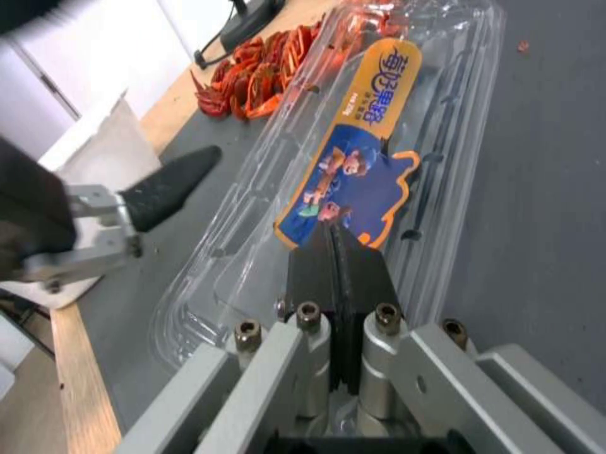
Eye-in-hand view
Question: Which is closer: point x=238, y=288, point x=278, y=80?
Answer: point x=238, y=288

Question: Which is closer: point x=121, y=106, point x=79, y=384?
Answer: point x=79, y=384

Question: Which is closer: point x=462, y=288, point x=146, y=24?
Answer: point x=462, y=288

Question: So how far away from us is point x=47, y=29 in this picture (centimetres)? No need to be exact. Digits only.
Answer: 91

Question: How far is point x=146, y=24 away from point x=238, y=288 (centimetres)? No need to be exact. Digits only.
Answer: 116

